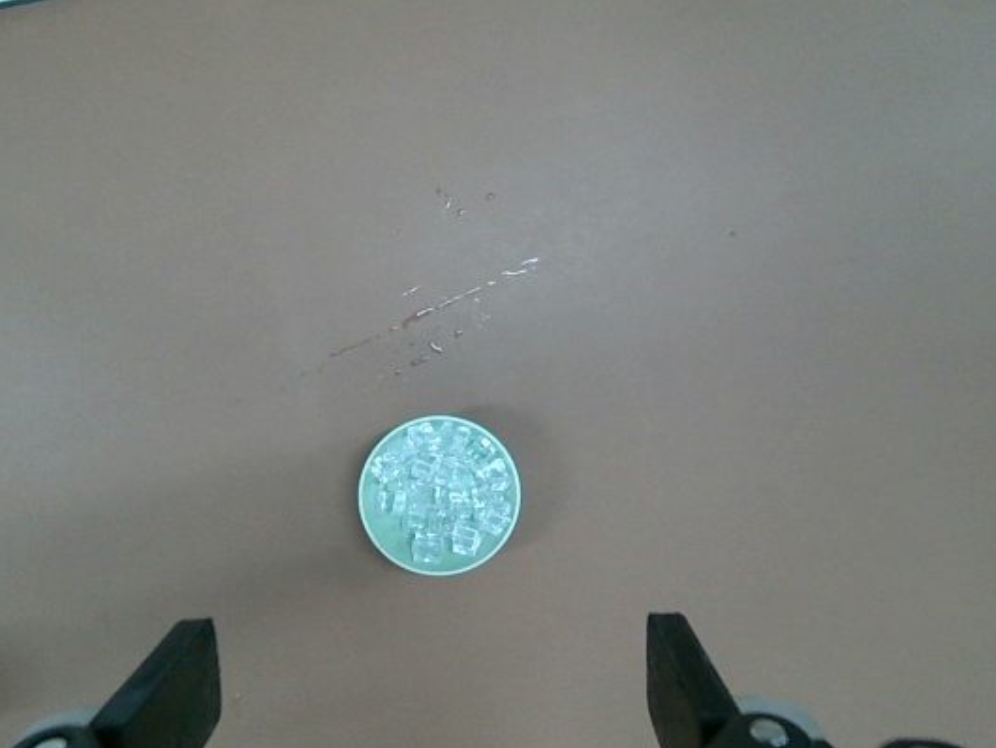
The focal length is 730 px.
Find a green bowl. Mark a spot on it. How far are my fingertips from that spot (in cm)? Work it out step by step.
Where the fingertips would meet: pixel (433, 628), depth: about 16.4 cm
Green bowl: pixel (384, 525), depth: about 61.7 cm
Forward = object depth - fingertip depth = 61.7 - 16.4 = 45.3 cm
Right of the fingertips: about -7.2 cm
Down from the fingertips: about 7.7 cm
Total distance = sqrt(forward^2 + right^2 + down^2) = sqrt(45.3^2 + (-7.2)^2 + 7.7^2) = 46.5 cm
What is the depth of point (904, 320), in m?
0.669
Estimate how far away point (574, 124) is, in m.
0.647
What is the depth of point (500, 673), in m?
0.667
